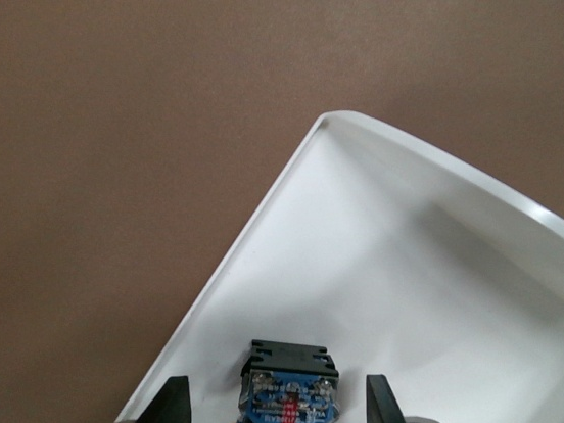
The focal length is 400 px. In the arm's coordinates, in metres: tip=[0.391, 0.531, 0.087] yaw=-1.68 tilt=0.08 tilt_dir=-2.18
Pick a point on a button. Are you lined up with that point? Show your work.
Button: at (286, 401)
Going straight down, the gripper lands at: (277, 390)
Error right in the picture ≈ 0.002 m
Error up in the picture ≈ 0.006 m, after correcting for the viewing angle (in raw pixels, the point is below the landing spot)
Picture right, in the arm's axes = (cos(yaw), sin(yaw)) = (cos(-1.68), sin(-1.68)) = (-0.109, -0.994)
Picture up, in the arm's axes = (-sin(yaw), cos(yaw)) = (0.994, -0.109)
Move = error right × picture right + error up × picture up = 0.002 × (-0.109, -0.994) + 0.006 × (0.994, -0.109) = (0.006, -0.003) m
Target = tip + move = (0.391, 0.531) + (0.006, -0.003) = (0.397, 0.528) m
Length of the move = √(0.006² + (-0.003)²) = 0.007 m
Lined up (within 0.02 m)? 0.007 < 0.02, so yes
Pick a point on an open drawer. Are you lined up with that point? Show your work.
Open drawer: at (404, 297)
Going straight down, the gripper lands at: (277, 390)
Error right in the picture ≈ 0.057 m
Error up in the picture ≈ 0.033 m
Picture right, in the arm's axes = (cos(yaw), sin(yaw)) = (cos(-1.68), sin(-1.68)) = (-0.109, -0.994)
Picture up, in the arm's axes = (-sin(yaw), cos(yaw)) = (0.994, -0.109)
Move = error right × picture right + error up × picture up = 0.057 × (-0.109, -0.994) + 0.033 × (0.994, -0.109) = (0.027, -0.060) m
Target = tip + move = (0.391, 0.531) + (0.027, -0.060) = (0.418, 0.471) m
Length of the move = √(0.027² + (-0.060)²) = 0.066 m
Lined up (within 0.02 m)? 0.066 ≥ 0.02, so no
